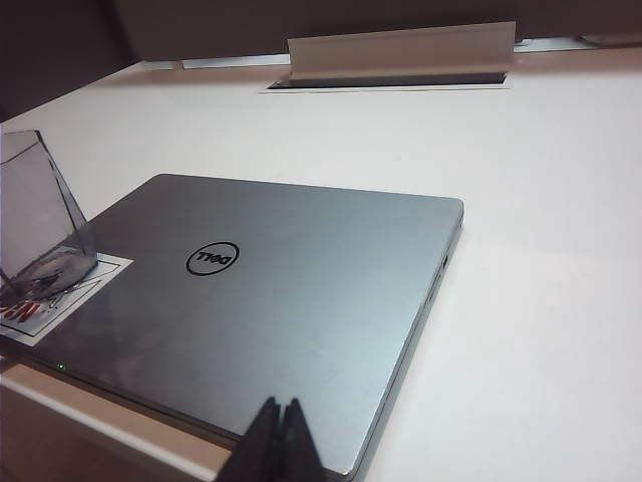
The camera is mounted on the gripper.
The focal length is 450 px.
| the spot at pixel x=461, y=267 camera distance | 12.5 in |
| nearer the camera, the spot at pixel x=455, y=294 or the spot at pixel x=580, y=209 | The spot at pixel x=455, y=294 |
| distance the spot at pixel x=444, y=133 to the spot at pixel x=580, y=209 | 7.4 in |
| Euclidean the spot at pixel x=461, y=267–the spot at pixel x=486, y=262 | 0.7 in |
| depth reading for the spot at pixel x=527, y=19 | 25.5 in |
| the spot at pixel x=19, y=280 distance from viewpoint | 12.4 in |
